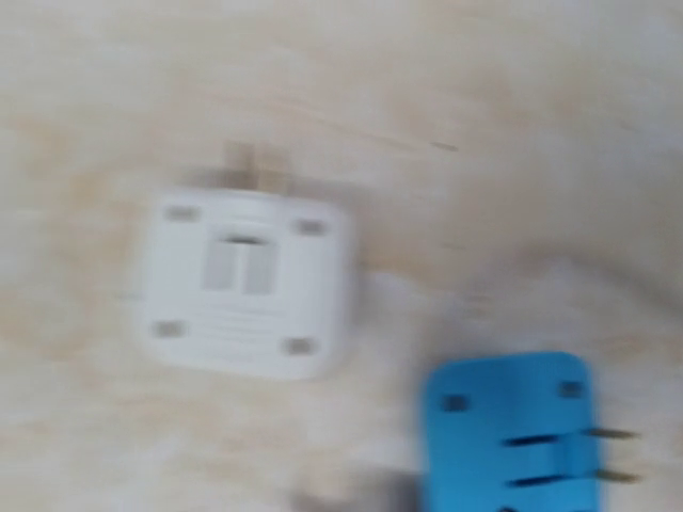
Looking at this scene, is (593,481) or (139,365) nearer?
(593,481)

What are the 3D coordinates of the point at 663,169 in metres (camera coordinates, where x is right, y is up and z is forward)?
(0.120, 0.032, 0.180)

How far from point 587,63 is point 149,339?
18.3 cm

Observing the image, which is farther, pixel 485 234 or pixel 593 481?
pixel 485 234

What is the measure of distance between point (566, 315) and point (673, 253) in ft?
0.157

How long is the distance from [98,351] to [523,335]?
5.66 inches

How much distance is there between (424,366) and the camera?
0.173 metres

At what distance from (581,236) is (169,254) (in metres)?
0.137

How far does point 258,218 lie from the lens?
16.5 cm

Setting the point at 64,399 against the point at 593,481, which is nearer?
the point at 593,481

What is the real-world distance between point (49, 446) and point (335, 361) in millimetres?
106

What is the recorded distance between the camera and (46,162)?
18.8 centimetres

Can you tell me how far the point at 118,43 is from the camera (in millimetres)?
194

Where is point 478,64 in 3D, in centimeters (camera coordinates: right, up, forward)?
(5.2, 7.0, 18.8)

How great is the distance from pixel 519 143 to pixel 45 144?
0.174 meters

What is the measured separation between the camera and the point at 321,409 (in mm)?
172

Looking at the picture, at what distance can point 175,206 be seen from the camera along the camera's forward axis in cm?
16.9

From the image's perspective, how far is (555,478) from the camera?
15.0 cm

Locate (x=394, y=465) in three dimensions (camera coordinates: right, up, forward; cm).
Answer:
(1.9, -6.7, 16.8)

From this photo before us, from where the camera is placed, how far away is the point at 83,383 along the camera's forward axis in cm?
17.6

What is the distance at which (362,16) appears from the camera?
0.192m
